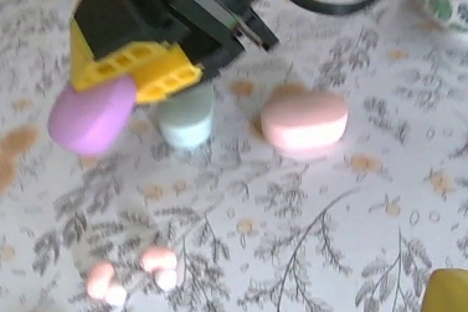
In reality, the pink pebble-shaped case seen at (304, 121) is 4.0 centimetres wide.
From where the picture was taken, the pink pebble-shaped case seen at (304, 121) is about 32.4 centimetres away.
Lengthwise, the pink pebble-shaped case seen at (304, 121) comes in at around 5.9 centimetres.
